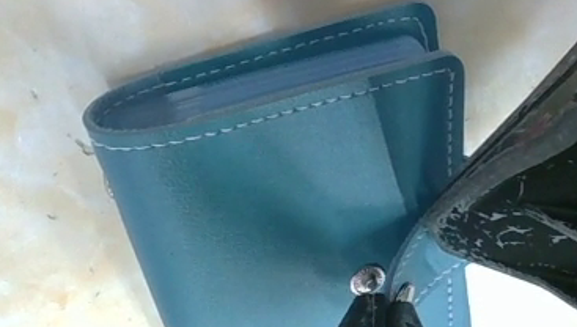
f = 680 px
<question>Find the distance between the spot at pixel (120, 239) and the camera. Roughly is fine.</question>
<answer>~16 centimetres</answer>
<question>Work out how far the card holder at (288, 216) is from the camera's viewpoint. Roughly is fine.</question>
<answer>~13 centimetres</answer>
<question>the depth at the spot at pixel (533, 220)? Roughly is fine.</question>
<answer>~12 centimetres</answer>
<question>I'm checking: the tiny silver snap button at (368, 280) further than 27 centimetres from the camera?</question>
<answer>no</answer>
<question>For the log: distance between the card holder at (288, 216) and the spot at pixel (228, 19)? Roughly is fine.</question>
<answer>~4 centimetres</answer>
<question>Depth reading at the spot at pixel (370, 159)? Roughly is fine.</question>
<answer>~13 centimetres</answer>
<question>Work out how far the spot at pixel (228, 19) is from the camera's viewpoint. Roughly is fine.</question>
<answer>~14 centimetres</answer>
